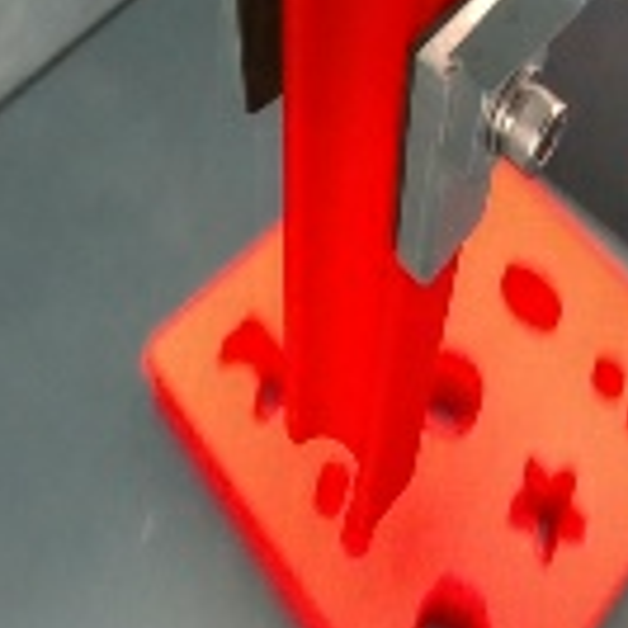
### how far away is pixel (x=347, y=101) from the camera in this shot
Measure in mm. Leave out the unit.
159

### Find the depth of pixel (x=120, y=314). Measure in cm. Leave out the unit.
46.5

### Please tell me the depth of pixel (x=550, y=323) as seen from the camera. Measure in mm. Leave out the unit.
426

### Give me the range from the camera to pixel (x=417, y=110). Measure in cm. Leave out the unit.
11.9

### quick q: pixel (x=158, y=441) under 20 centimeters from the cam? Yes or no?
No

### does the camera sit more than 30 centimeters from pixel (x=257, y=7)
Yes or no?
No

